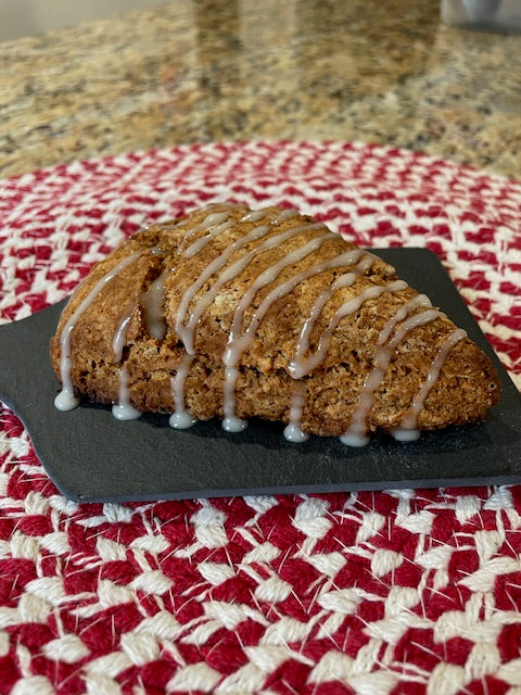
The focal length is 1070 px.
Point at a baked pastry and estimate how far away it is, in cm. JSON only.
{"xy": [266, 333], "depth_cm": 28.1}
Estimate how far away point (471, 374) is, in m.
0.28
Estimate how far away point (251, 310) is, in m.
0.28
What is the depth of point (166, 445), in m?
0.29
